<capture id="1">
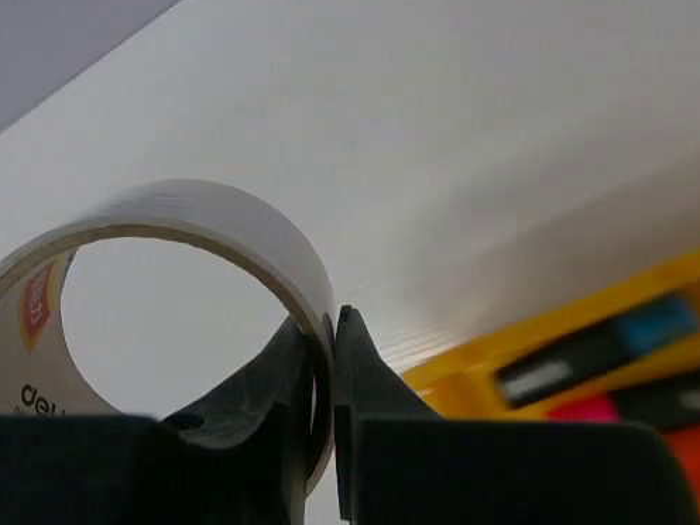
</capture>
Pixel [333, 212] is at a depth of 14.1 inches.
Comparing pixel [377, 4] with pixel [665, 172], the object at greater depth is pixel [377, 4].
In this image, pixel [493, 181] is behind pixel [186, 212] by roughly 7.9 inches.
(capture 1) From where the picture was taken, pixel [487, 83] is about 12.7 inches away.
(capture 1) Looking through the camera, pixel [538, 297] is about 12.1 inches away.
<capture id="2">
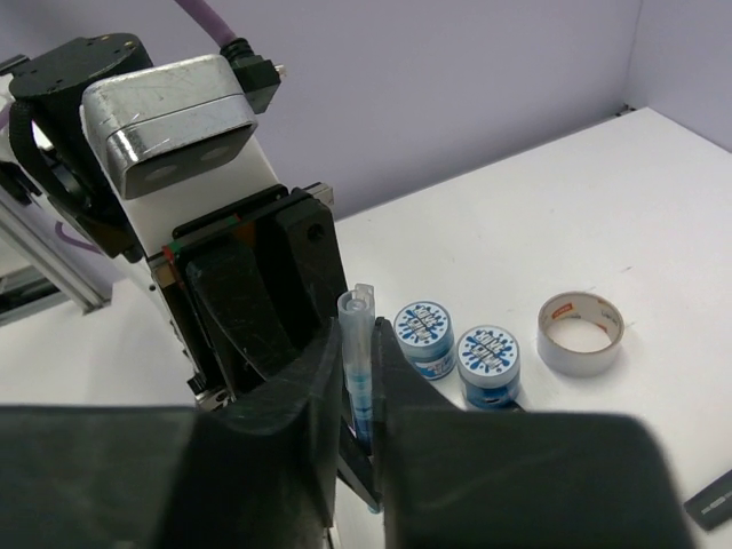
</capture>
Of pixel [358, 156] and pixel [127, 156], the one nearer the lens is pixel [127, 156].
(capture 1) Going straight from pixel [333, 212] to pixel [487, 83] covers 4.8 inches.
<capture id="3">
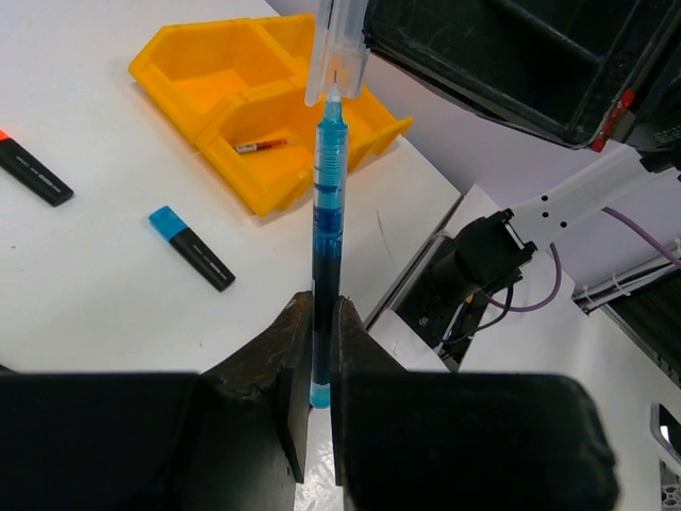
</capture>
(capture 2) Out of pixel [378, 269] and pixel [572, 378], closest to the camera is pixel [572, 378].
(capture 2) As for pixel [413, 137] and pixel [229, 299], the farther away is pixel [413, 137].
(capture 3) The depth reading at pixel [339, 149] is 4.7 inches.
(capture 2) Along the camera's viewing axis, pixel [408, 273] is 25.1 inches out.
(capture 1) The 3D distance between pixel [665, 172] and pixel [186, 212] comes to 10.3 inches.
